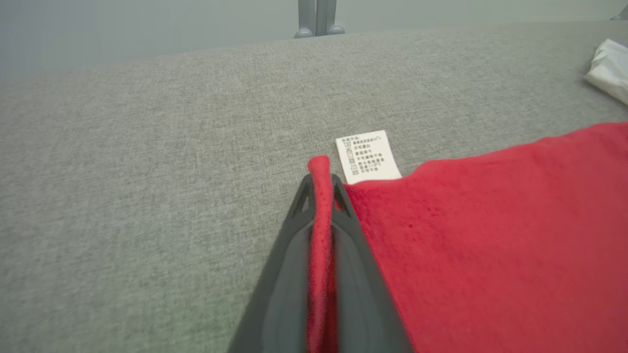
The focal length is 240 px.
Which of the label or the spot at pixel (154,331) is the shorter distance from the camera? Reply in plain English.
The spot at pixel (154,331) is closest.

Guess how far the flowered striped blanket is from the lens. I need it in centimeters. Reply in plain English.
No flowered striped blanket in view, so I can't say.

